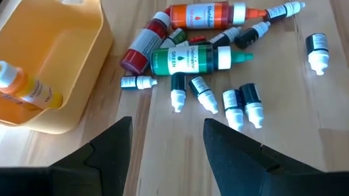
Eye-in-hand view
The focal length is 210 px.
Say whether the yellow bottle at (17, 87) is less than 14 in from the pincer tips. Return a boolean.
True
